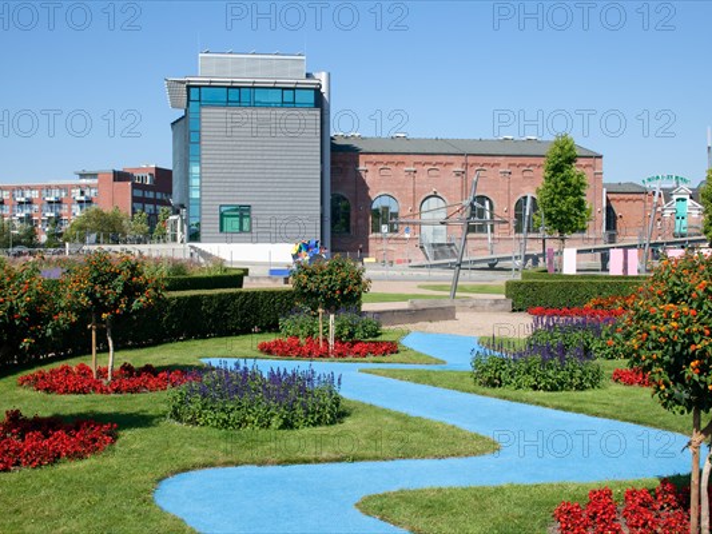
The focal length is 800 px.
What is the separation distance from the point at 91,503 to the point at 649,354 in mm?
5581

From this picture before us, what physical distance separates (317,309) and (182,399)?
9286 mm

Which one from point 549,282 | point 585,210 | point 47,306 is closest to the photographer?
point 47,306

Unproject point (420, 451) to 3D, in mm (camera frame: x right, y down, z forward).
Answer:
(836, 2410, 10460)

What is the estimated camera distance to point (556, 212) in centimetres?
6636

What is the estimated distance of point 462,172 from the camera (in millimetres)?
79928

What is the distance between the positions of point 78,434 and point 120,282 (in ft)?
14.4

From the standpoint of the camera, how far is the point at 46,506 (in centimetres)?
807

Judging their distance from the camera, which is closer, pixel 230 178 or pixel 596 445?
pixel 596 445

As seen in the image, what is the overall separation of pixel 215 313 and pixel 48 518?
50.1 feet

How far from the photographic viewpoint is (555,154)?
66111mm

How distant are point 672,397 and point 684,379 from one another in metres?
0.18

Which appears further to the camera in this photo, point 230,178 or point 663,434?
point 230,178

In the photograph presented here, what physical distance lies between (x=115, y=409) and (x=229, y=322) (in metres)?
10.6

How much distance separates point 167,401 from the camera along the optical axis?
12.3 m

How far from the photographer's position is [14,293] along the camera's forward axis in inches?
386

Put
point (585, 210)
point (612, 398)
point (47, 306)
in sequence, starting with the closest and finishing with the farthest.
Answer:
point (47, 306) < point (612, 398) < point (585, 210)

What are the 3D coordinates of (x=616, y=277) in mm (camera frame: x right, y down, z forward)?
(10900, 418, 33585)

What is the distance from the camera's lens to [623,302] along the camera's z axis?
818 centimetres

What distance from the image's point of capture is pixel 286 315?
79.4ft

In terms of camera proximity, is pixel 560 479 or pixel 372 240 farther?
pixel 372 240

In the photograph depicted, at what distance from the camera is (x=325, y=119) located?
246 ft

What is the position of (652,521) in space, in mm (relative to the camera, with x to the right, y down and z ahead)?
(2638, 2263, 7138)
